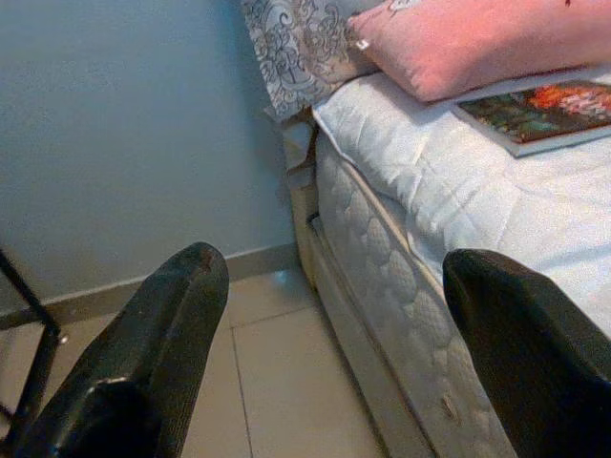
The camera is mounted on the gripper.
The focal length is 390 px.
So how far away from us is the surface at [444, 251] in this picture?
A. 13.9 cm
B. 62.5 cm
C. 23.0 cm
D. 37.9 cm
D
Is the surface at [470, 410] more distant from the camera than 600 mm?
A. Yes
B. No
B
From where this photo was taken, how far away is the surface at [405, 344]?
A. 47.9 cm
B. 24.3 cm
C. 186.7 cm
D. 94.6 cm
A
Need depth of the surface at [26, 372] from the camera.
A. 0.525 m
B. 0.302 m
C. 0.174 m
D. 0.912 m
D
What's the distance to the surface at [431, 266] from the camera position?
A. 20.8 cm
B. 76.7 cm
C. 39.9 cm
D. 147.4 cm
C
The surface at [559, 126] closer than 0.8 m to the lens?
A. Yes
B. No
A
